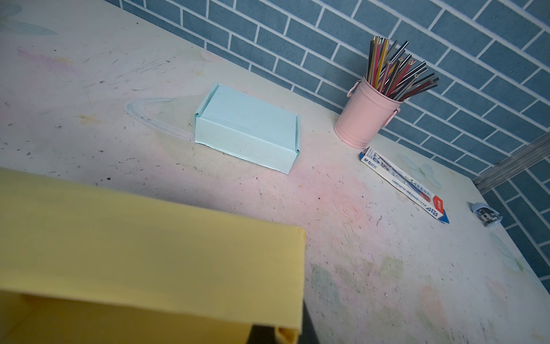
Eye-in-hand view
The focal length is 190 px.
Taking max over x of the image's centre point and the pink cup, which would be picked, the centre or the object? the object
Scanning sideways across the image, starting from which edge, left or right, would the pink cup turn up sooner? right
